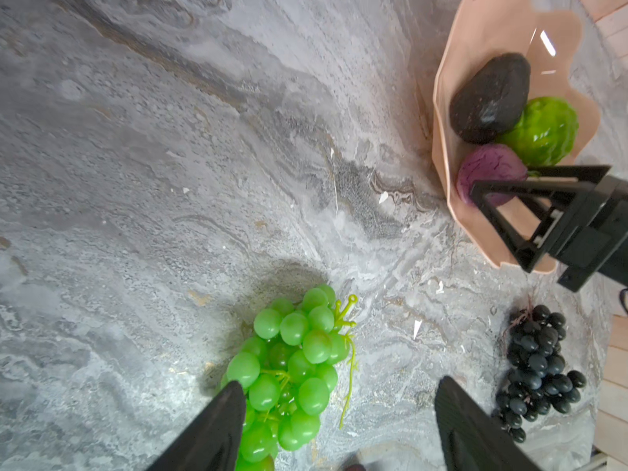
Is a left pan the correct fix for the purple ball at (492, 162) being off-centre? no
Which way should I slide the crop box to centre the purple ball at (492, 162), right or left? right
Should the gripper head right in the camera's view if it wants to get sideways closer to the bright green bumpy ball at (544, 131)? yes
